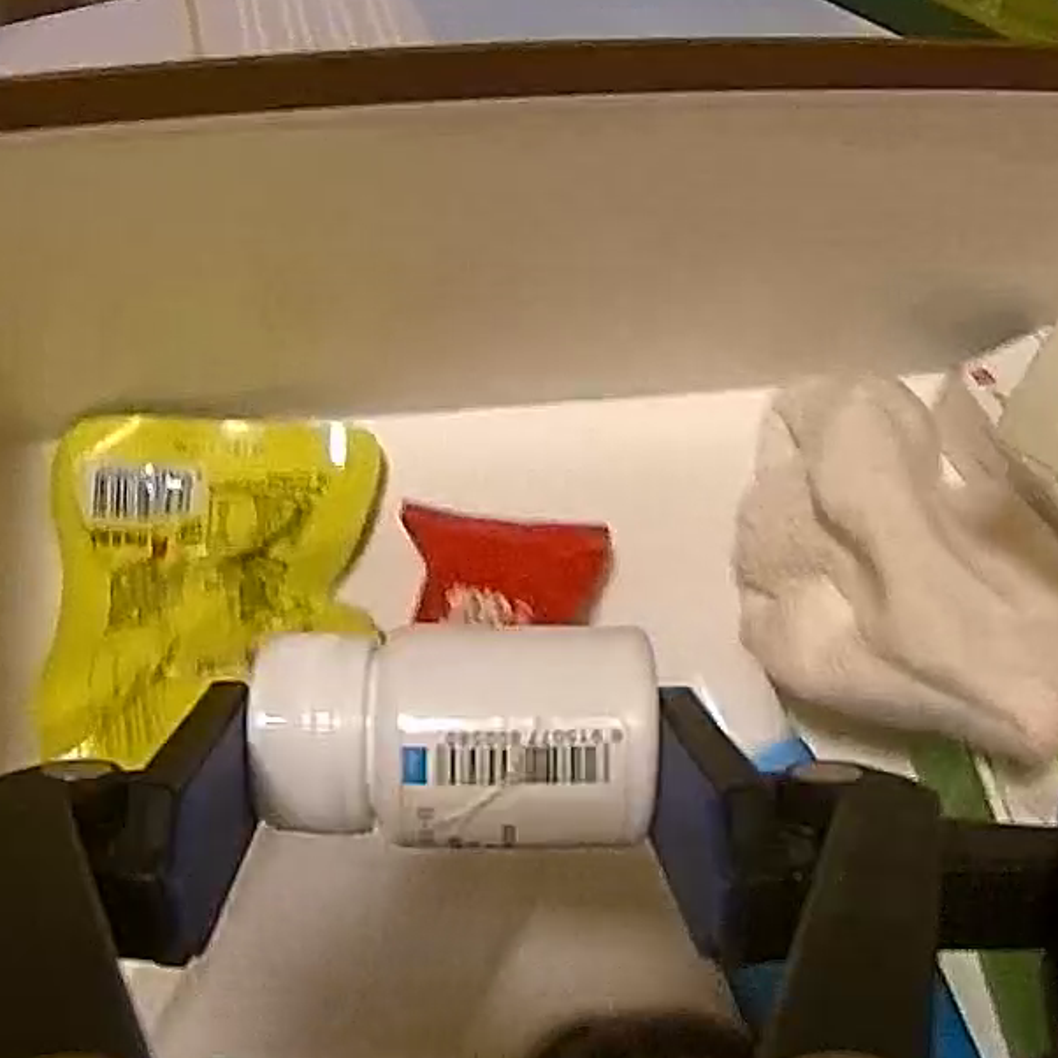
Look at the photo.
For the small white pill bottle, the width is 1 inch.
In the real world, the longest dimension of the small white pill bottle is about 2 inches.
Of the yellow packet and the small white pill bottle, the camera is closer to the small white pill bottle.
